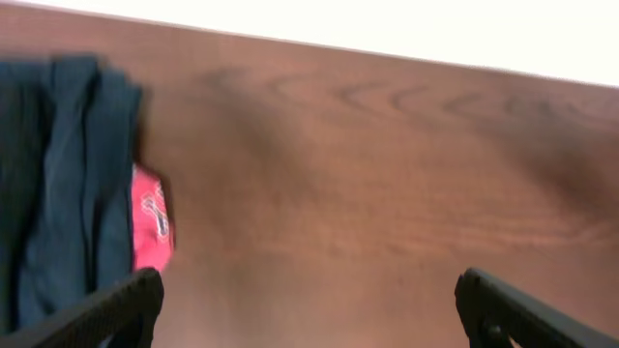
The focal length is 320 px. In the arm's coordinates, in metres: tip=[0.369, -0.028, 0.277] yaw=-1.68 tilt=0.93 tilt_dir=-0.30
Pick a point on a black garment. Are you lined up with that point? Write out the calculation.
Black garment: at (24, 112)
Spot straight below the gripper: (245, 312)
Gap right in the image ≈ -0.231 m
Gap up in the image ≈ 0.169 m
Image right, in the arm's axes = (cos(yaw), sin(yaw)) = (cos(-1.68), sin(-1.68)) = (-0.109, -0.994)
Image up, in the arm's axes = (-sin(yaw), cos(yaw)) = (0.994, -0.109)
Move = gap right × image right + gap up × image up = -0.231 × (-0.109, -0.994) + 0.169 × (0.994, -0.109) = (0.193, 0.211) m
Goal = tip + move = (0.369, -0.028) + (0.193, 0.211) = (0.562, 0.183) m
Distance to move = √(0.193² + 0.211²) = 0.286 m
Lined up (within 0.02 m)? 0.286 ≥ 0.02, so no
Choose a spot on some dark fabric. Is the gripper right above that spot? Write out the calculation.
Dark fabric: at (75, 260)
Spot straight below the gripper: (245, 312)
Gap right in the image ≈ -0.146 m
Gap up in the image ≈ 0.034 m
Image right, in the arm's axes = (cos(yaw), sin(yaw)) = (cos(-1.68), sin(-1.68)) = (-0.109, -0.994)
Image up, in the arm's axes = (-sin(yaw), cos(yaw)) = (0.994, -0.109)
Move = gap right × image right + gap up × image up = -0.146 × (-0.109, -0.994) + 0.034 × (0.994, -0.109) = (0.050, 0.141) m
Goal = tip + move = (0.369, -0.028) + (0.050, 0.141) = (0.419, 0.113) m
Distance to move = √(0.050² + 0.141²) = 0.150 m
Lined up (within 0.02 m)? 0.150 ≥ 0.02, so no
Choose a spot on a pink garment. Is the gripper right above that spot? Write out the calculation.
Pink garment: at (153, 231)
Spot straight below the gripper: (245, 312)
Gap right in the image ≈ -0.104 m
Gap up in the image ≈ 0.074 m
Image right, in the arm's axes = (cos(yaw), sin(yaw)) = (cos(-1.68), sin(-1.68)) = (-0.109, -0.994)
Image up, in the arm's axes = (-sin(yaw), cos(yaw)) = (0.994, -0.109)
Move = gap right × image right + gap up × image up = -0.104 × (-0.109, -0.994) + 0.074 × (0.994, -0.109) = (0.085, 0.095) m
Goal = tip + move = (0.369, -0.028) + (0.085, 0.095) = (0.454, 0.067) m
Distance to move = √(0.085² + 0.095²) = 0.127 m
Lined up (within 0.02 m)? 0.127 ≥ 0.02, so no
